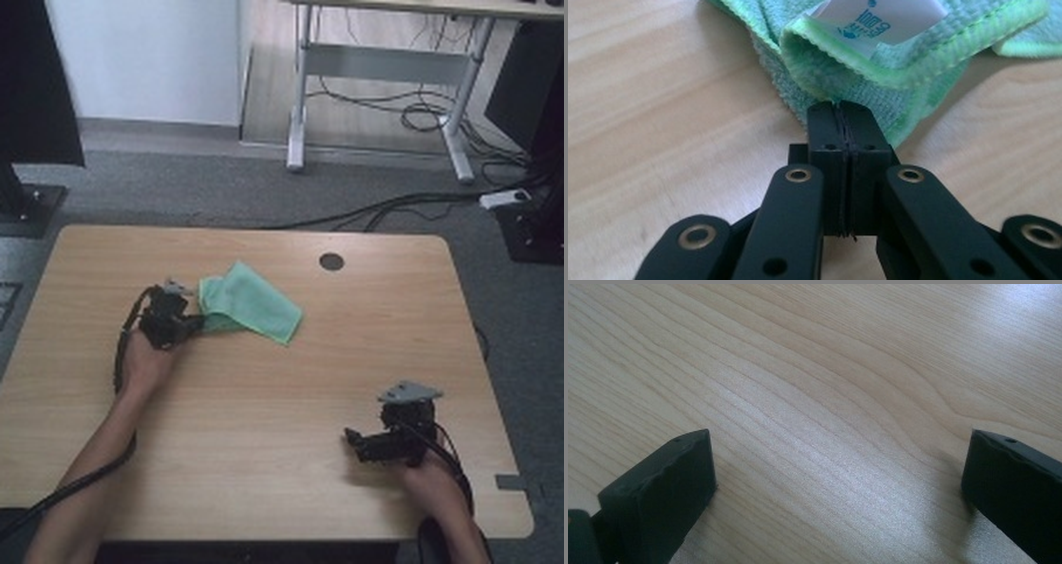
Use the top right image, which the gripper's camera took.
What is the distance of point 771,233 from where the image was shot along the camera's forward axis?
0.186 ft

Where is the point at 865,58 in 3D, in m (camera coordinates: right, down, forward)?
(0.015, -0.025, 0.092)

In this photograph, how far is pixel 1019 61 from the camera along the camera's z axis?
139 millimetres

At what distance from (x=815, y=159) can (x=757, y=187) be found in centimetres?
3.5

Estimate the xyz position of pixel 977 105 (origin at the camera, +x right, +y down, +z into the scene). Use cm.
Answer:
(6.7, -1.5, 12.7)

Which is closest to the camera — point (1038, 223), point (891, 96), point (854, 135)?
point (1038, 223)

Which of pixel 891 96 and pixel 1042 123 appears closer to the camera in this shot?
pixel 891 96

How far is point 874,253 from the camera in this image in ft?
0.328

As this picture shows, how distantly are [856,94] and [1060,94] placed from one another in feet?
0.319

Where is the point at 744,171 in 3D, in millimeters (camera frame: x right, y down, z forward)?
(-24, 11, 107)

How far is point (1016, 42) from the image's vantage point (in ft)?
0.452

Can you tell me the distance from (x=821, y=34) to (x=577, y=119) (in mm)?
92

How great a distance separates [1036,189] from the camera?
114 mm

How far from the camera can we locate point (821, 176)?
0.073 meters

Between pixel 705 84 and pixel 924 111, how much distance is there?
0.277 ft

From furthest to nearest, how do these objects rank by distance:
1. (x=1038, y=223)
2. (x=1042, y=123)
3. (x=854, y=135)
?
(x=1042, y=123)
(x=854, y=135)
(x=1038, y=223)

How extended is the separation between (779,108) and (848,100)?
0.091ft

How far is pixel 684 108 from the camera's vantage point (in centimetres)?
11.5

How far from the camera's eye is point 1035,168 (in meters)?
0.118

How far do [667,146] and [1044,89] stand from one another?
0.156 meters

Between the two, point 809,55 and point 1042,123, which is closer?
point 809,55

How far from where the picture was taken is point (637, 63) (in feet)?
0.399

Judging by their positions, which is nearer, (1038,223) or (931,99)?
(1038,223)
